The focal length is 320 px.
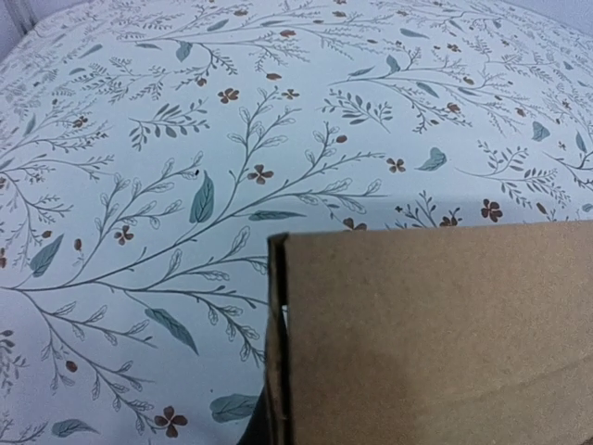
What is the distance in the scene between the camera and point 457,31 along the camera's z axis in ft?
0.948

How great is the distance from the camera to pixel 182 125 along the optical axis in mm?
204

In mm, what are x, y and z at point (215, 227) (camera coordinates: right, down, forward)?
(-42, 5, 166)

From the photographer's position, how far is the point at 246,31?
269 millimetres

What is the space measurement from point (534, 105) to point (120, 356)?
37.6 cm

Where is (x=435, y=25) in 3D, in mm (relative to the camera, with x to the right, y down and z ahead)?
(164, -221, 292)

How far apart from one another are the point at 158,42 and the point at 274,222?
24.1cm

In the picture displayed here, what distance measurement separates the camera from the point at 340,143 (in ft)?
0.642

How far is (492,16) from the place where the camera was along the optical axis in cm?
33.2

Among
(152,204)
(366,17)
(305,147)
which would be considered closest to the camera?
(152,204)

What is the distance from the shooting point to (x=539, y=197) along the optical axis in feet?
0.584

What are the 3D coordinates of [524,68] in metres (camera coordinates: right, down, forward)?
(0.263, -0.170, 0.264)

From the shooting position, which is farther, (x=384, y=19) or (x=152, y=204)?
(x=384, y=19)

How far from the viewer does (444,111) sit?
21.5 cm

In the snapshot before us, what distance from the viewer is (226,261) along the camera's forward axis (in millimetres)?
156

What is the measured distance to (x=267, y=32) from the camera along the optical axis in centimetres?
26.7

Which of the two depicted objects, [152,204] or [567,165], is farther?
[567,165]

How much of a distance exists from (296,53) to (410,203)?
0.165 metres

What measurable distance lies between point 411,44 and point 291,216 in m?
0.225

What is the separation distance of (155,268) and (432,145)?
0.618 ft

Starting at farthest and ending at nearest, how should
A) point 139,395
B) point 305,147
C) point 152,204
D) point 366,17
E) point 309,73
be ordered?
point 366,17
point 309,73
point 305,147
point 152,204
point 139,395

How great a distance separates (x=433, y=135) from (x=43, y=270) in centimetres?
27.2

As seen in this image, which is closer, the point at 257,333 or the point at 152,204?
the point at 257,333
